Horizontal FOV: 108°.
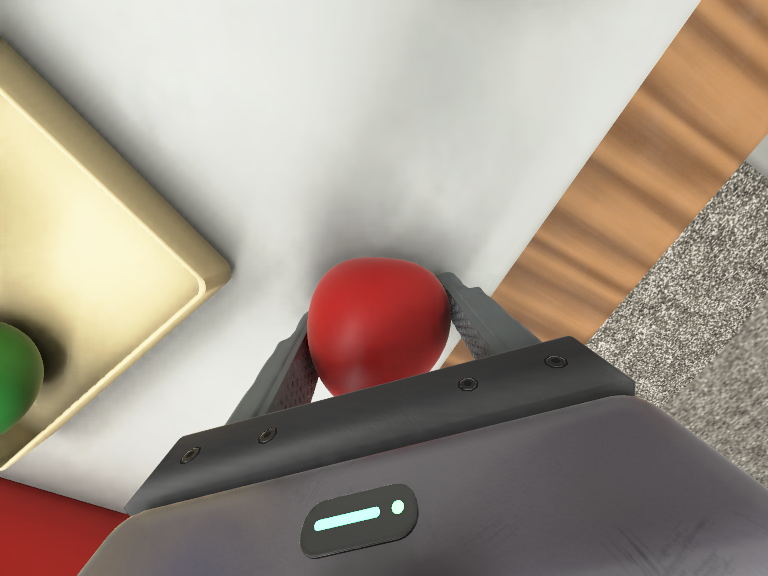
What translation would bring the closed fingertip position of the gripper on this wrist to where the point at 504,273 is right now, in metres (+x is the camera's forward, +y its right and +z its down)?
(0.008, 0.086, -0.024)

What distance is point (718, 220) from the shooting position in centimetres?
113.1

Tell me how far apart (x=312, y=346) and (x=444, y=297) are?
69 mm

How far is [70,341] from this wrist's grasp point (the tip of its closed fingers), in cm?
22.2

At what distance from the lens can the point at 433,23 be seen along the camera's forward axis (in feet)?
0.481

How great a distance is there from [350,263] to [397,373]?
5.7cm

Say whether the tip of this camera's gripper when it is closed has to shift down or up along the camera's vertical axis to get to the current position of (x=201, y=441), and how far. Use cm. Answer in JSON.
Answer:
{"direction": "down", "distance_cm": 2.7}

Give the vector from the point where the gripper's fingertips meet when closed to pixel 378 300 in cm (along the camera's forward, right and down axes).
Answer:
(-6.9, -0.1, -0.8)

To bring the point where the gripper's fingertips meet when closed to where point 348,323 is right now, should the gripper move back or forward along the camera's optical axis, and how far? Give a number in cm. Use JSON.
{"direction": "back", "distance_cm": 7.1}

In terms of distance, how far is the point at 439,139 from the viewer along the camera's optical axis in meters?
0.164

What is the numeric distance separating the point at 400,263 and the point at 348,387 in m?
0.063

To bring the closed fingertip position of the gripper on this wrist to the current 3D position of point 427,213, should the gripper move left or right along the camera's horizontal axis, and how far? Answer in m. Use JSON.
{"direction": "right", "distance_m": 0.030}

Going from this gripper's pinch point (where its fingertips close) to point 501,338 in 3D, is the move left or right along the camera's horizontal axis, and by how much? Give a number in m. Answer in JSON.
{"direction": "right", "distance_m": 0.042}

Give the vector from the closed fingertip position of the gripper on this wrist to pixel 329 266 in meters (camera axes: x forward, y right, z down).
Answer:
(0.002, -0.035, -0.028)

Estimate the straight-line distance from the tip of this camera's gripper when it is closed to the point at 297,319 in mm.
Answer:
63

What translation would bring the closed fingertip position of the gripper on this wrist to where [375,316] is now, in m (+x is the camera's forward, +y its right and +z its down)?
(-0.071, -0.002, -0.002)

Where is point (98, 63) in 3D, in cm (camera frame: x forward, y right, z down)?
(14.8, -15.3, -12.0)

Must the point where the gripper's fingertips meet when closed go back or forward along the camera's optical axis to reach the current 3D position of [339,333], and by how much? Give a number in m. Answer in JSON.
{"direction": "back", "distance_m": 0.070}

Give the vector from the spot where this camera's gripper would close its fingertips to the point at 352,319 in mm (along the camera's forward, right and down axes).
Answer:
(-71, -11, 0)

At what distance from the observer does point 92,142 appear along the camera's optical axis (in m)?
0.146
